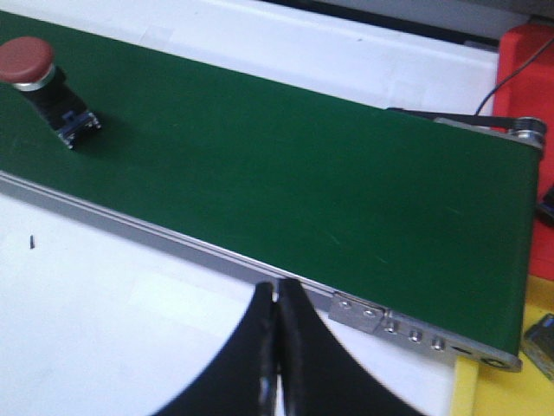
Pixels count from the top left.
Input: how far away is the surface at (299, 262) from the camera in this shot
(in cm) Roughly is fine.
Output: 28
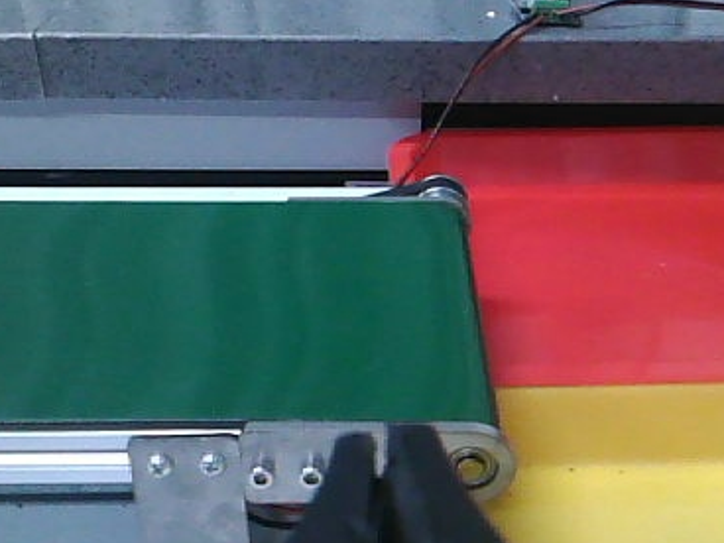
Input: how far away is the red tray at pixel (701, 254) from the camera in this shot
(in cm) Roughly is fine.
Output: 51
